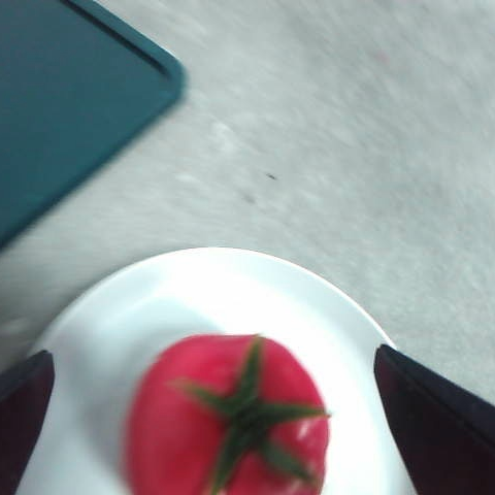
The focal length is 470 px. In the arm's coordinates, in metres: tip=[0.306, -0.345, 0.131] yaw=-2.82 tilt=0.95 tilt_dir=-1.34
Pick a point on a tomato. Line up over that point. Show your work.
Tomato: at (230, 423)
Going straight down, the gripper lands at: (205, 402)
Gap right in the image ≈ 0.009 m
Gap up in the image ≈ -0.006 m
Image right, in the arm's axes = (cos(yaw), sin(yaw)) = (cos(-2.82), sin(-2.82)) = (-0.949, -0.316)
Image up, in the arm's axes = (-sin(yaw), cos(yaw)) = (0.316, -0.949)
Move = gap right × image right + gap up × image up = 0.009 × (-0.949, -0.316) + (-0.006) × (0.316, -0.949) = (-0.010, 0.003) m
Goal = tip + move = (0.306, -0.345) + (-0.010, 0.003) = (0.296, -0.342) m
Distance to move = √((-0.010)² + 0.003²) = 0.010 m
Lined up to begin with (within 0.02 m)? 0.010 < 0.02, so yes
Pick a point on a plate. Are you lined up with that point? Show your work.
Plate: at (116, 319)
Going straight down, the gripper lands at: (205, 402)
Gap right in the image ≈ -0.038 m
Gap up in the image ≈ 0.054 m
Image right, in the arm's axes = (cos(yaw), sin(yaw)) = (cos(-2.82), sin(-2.82)) = (-0.949, -0.316)
Image up, in the arm's axes = (-sin(yaw), cos(yaw)) = (0.316, -0.949)
Move = gap right × image right + gap up × image up = -0.038 × (-0.949, -0.316) + 0.054 × (0.316, -0.949) = (0.053, -0.039) m
Goal = tip + move = (0.306, -0.345) + (0.053, -0.039) = (0.359, -0.384) m
Distance to move = √(0.053² + (-0.039)²) = 0.066 m
Lined up (within 0.02 m)? 0.066 ≥ 0.02, so no
